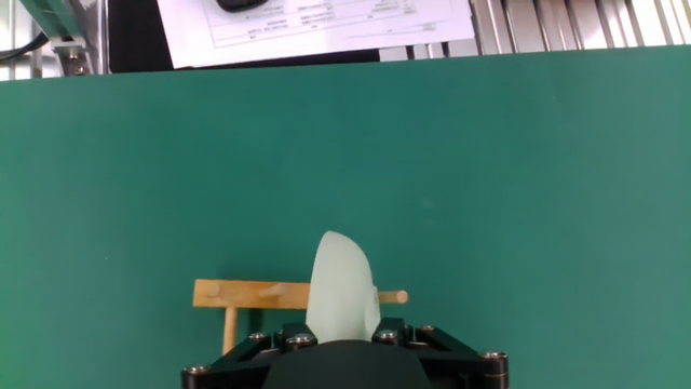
- the surface at (200, 63) depth estimate: 46.7 centimeters.
- the surface at (305, 50) depth estimate: 48.8 centimeters.
- the surface at (164, 366) depth estimate: 40.6 centimeters.
- the surface at (481, 44) depth estimate: 52.6 centimeters.
- the surface at (45, 186) depth estimate: 42.2 centimeters.
- the surface at (336, 109) depth estimate: 47.8 centimeters.
- the surface at (12, 336) camera depth: 39.3 centimeters.
